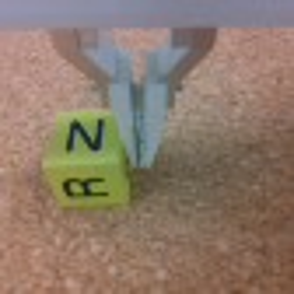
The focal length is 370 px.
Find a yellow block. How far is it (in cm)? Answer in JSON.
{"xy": [85, 162], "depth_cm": 17.1}
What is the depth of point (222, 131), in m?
0.210
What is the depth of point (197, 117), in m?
0.219
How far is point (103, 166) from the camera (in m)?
0.172
